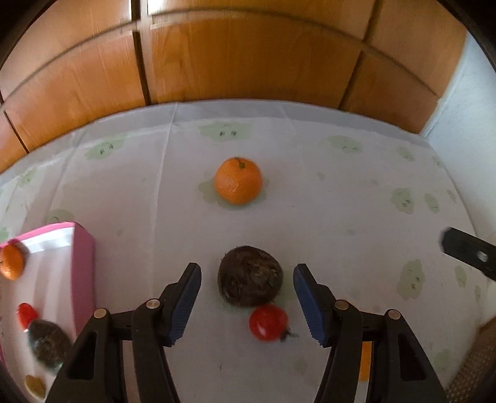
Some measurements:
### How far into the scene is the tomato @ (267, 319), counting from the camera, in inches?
4.2 in.

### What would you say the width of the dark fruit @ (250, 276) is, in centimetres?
4.3 cm.

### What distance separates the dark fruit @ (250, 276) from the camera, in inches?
4.6 in.

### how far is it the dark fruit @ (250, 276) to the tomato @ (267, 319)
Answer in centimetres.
3.0 cm.

